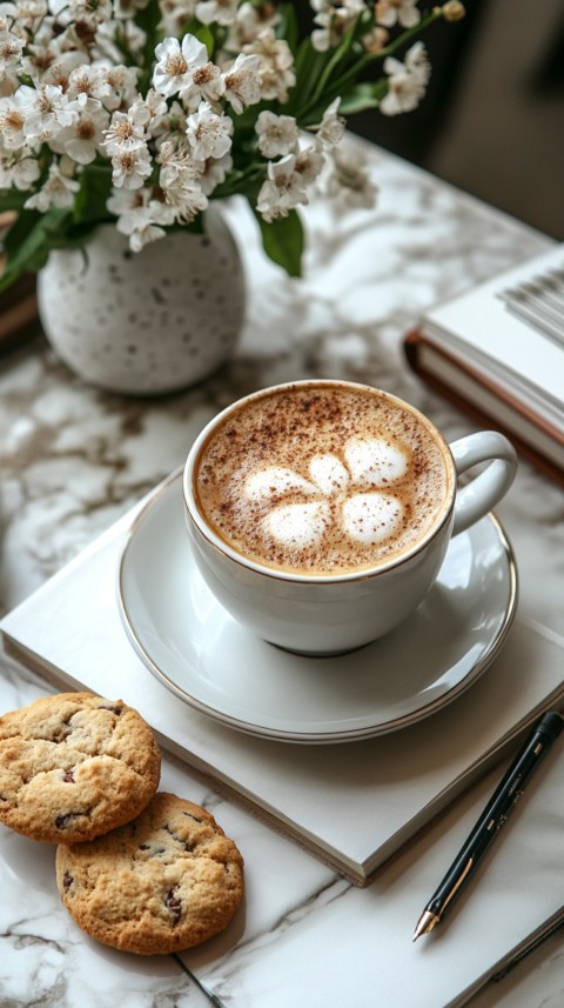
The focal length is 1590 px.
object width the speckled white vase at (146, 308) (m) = 0.096
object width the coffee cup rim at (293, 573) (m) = 0.101
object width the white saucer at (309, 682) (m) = 0.148
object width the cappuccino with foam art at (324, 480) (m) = 0.101
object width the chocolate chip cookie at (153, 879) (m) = 0.066
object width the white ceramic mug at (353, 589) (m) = 0.100
